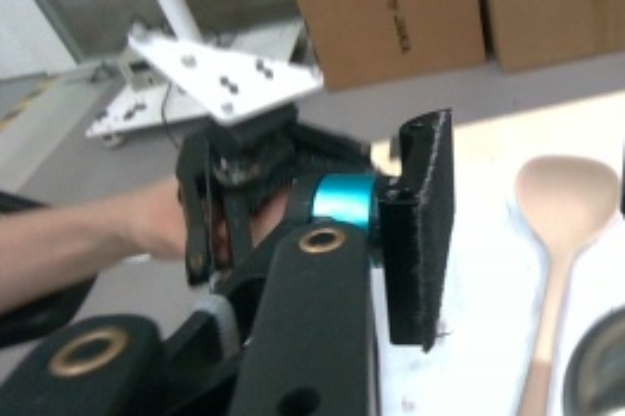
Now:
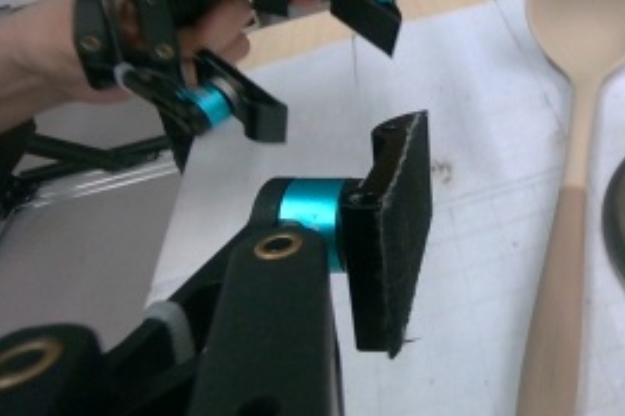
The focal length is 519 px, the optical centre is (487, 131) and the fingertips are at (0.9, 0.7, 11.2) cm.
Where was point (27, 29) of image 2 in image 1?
[134, 213]
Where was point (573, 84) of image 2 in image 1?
[551, 257]
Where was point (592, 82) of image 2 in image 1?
[567, 255]
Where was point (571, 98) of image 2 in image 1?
[548, 270]
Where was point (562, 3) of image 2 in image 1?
[545, 184]
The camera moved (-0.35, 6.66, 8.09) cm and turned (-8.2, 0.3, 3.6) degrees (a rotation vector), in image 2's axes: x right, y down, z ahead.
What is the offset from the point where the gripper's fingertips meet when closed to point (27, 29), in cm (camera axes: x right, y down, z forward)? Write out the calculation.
Same point in image 1: (134, 213)
Lens distortion: small
With the camera's turn undone = (134, 213) rotated by (8.2, -0.3, -3.6) degrees = (139, 160)
Shift in y = 160 - 29 = 131 px
Pixels from centre = 160 - 131 = 29 px
Depth = (focal length * move down - pixels from centre * move ahead) / shift = (519 * 6.66 - 29 * 8.09) / 131 = (3456.54 - 234.61) / 131 = 3221.93 / 131 = 24.6 cm
Right of the camera ~ -22.1 cm
Down from the camera ~ -4.9 cm
From the fingertips = (right, down, depth) - fingertips = (-22.1, -4.9, 24.6) - (0.9, 0.7, 11.2) = (-23.0, -5.6, 13.4) cm
Is that point where the fingertips would close? no
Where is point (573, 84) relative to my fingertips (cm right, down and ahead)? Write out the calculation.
Same point in image 1: (551, 257)
Lens distortion: small
With the camera's turn undone = (551, 257) rotated by (8.2, -0.3, -3.6) degrees = (552, 176)
Shift in y = 176 - 84 = 92 px
Pixels from centre = 176 - 131 = 45 px
Depth = (focal length * move down - pixels from centre * move ahead) / shift = (519 * 6.66 - 45 * 8.09) / 92 = (3456.54 - 364.05) / 92 = 3092.49 / 92 = 33.6 cm
Right of the camera = (x - centre x) * depth / focal length = (573 - 487) * 33.6 / 519 = 5.6 cm
Down from the camera = (y - centre y) * depth / focal length = (84 - 131) * 33.6 / 519 = -3.0 cm
From the fingertips = (right, down, depth) - fingertips = (5.6, -3.0, 33.6) - (0.9, 0.7, 11.2) = (4.7, -3.7, 22.4) cm
Is that point where the fingertips would close? no
